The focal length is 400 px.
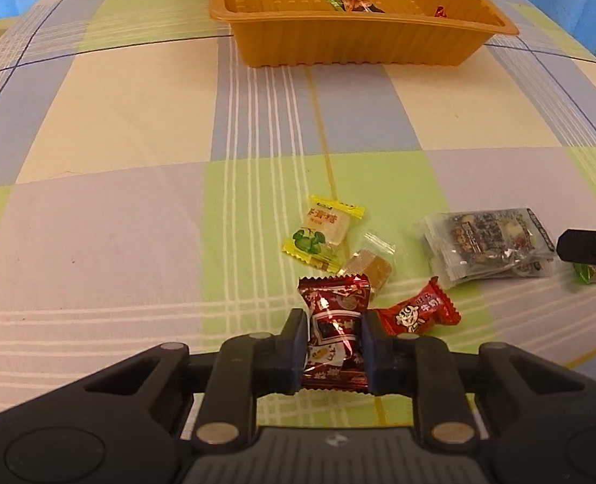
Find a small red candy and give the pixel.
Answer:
(419, 313)

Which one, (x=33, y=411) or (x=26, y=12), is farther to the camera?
(x=26, y=12)

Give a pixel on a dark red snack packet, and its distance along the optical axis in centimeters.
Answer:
[334,332], 14.6 centimeters

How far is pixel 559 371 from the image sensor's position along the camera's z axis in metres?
0.072

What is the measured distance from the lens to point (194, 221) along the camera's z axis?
0.727ft

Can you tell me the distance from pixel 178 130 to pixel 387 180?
14.6 cm

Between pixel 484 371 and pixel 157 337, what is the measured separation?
5.84 inches

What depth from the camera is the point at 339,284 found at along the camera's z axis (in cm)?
16.0

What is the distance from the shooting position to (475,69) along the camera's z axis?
0.345 m

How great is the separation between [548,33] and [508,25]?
244mm

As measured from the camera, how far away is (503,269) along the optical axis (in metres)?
0.197

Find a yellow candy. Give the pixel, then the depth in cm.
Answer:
(323, 230), 20.9 cm

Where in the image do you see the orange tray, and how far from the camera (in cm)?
(346, 41), 29.1 cm

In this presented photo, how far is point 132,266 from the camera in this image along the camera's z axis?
203mm

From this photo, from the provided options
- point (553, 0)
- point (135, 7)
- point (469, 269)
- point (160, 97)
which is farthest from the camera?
point (553, 0)

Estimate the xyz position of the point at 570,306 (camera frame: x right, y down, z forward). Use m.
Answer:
(0.163, 0.041, 0.201)

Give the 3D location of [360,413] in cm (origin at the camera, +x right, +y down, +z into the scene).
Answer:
(2.7, 7.7, 16.7)

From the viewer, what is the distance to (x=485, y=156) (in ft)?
0.889

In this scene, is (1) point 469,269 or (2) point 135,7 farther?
(2) point 135,7

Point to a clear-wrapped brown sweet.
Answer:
(365, 265)

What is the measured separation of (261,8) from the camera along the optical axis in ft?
1.213

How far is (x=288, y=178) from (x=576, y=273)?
19.6 centimetres
